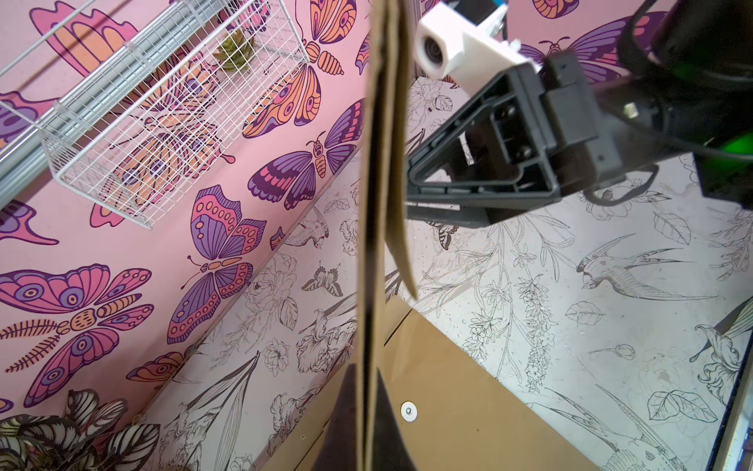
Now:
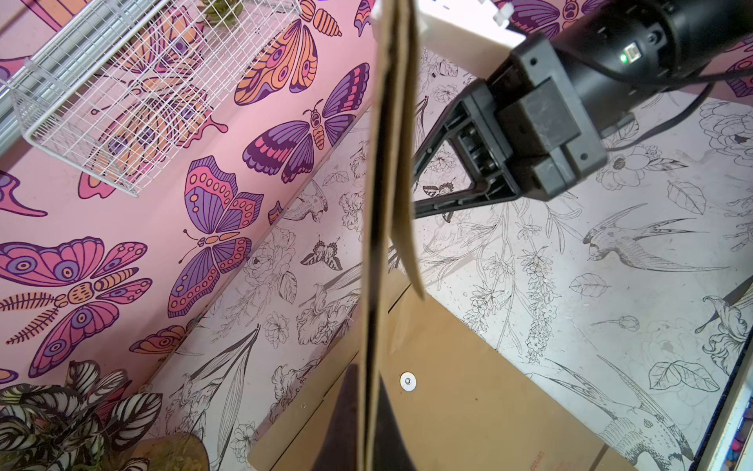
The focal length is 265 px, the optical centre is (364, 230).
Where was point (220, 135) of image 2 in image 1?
[227, 165]
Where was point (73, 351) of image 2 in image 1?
[70, 379]
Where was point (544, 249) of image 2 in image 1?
[540, 276]
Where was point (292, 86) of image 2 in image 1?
[296, 120]
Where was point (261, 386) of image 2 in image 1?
[260, 415]
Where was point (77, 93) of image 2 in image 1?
[96, 129]
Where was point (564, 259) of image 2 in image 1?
[560, 287]
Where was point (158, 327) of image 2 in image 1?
[156, 354]
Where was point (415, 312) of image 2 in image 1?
[415, 339]
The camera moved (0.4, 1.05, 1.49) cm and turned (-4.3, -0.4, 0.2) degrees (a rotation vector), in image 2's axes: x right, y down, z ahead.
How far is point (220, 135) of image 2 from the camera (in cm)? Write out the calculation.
In image 1: (227, 165)
Lens distortion: small
With the camera's turn undone = (227, 165) rotated by (4.3, 0.4, -0.2) degrees = (226, 144)
Disparity in y = 144 - 135 = 9 px, too small to triangulate
Estimated depth ≈ 47.2 cm
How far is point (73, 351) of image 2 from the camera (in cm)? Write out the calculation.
In image 1: (70, 379)
Lens distortion: small, but non-square pixels can throw off triangulation
Estimated depth ≈ 45.0 cm
